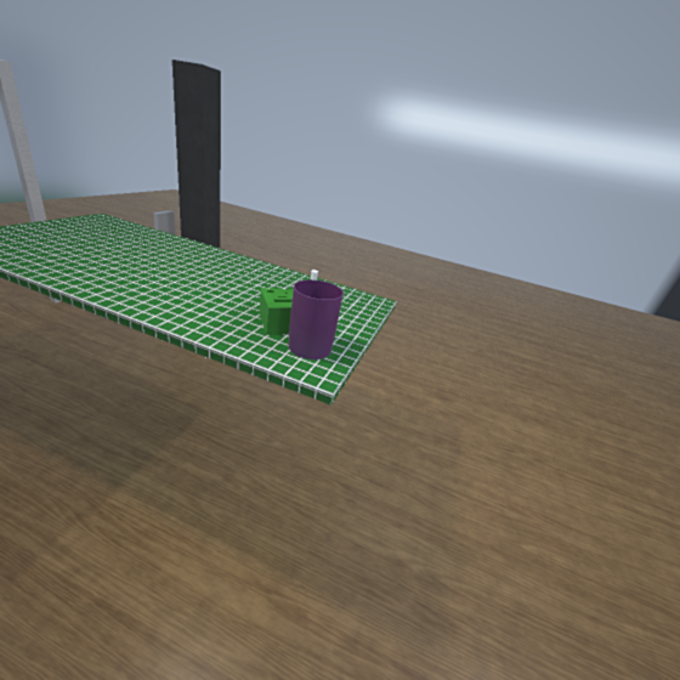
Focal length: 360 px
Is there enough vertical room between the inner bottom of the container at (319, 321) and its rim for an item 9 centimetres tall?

Yes

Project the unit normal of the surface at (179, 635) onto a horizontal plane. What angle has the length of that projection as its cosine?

90°

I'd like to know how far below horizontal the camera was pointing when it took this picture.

29°

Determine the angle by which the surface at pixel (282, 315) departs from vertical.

0°

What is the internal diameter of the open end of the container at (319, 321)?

10 centimetres

